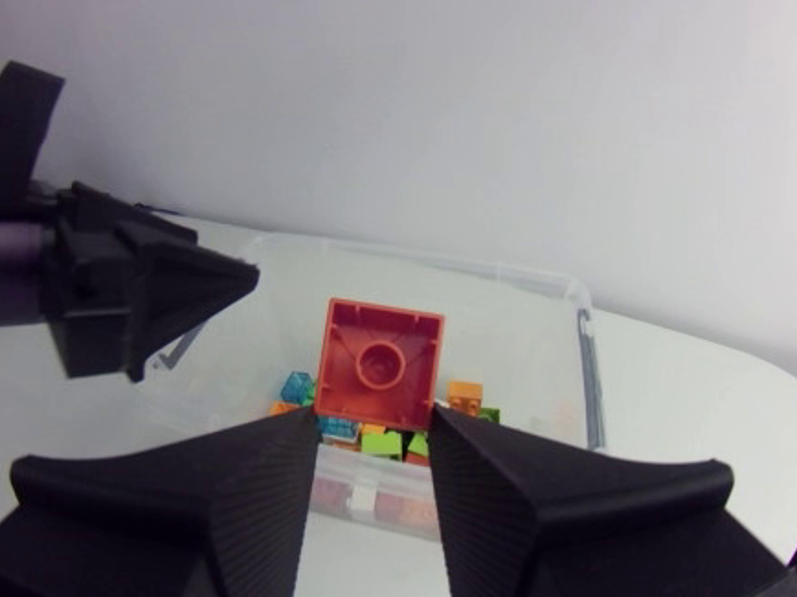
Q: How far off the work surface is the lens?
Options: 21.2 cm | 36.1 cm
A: 36.1 cm
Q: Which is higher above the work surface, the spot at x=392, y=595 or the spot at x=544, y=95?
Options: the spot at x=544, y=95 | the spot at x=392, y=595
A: the spot at x=544, y=95
